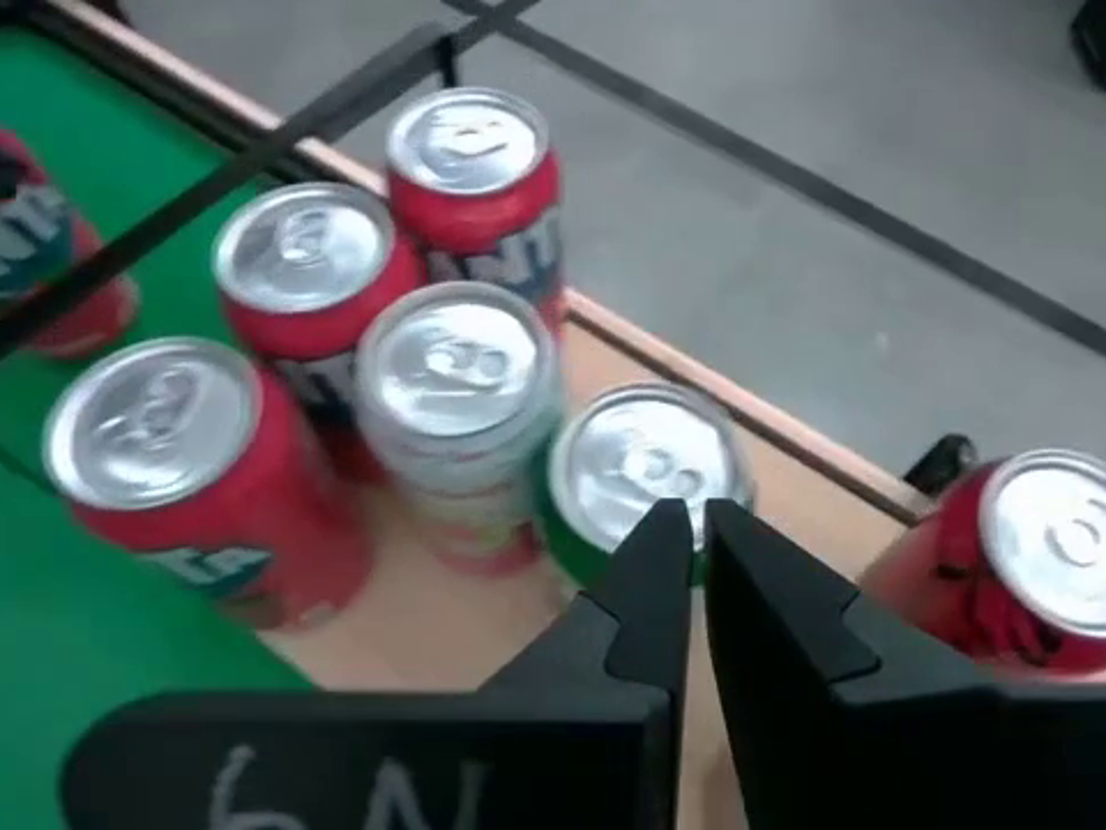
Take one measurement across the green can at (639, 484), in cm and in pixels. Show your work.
True span ≈ 5.9 cm
Opposite edges: (537, 488), (751, 480)
Apparent span = √((751 − 537)² + (488 − 480)²) = 214 px
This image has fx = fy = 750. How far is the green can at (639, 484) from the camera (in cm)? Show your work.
Distance from the camera = focal length × true span ÷ apparent span = 750 × 5.9 ÷ 214 = 20.7 cm
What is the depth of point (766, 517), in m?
0.33
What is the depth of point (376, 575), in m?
0.31
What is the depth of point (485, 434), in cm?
20.7
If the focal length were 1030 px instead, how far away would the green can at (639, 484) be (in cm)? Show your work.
Distance from the camera = focal length × true span ÷ apparent span = 1030 × 5.9 ÷ 214 = 28.4 cm
